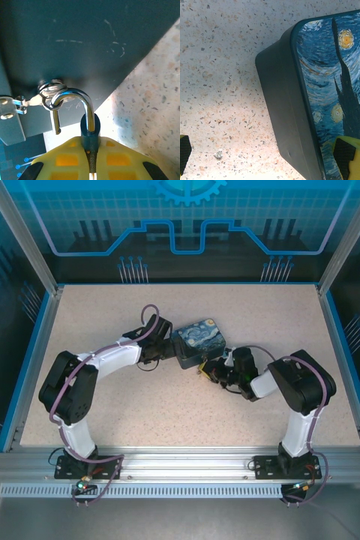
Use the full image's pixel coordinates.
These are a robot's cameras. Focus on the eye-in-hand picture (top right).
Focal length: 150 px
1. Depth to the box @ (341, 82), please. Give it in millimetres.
Roughly 97 mm.
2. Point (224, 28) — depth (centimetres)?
I'd estimate 13.8 cm.
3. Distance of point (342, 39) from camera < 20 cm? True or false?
true
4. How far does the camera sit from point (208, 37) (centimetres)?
Depth: 13.2 cm.
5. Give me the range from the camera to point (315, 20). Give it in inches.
Close to 3.4 in.
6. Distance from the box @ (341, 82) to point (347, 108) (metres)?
Best guess: 0.018 m.
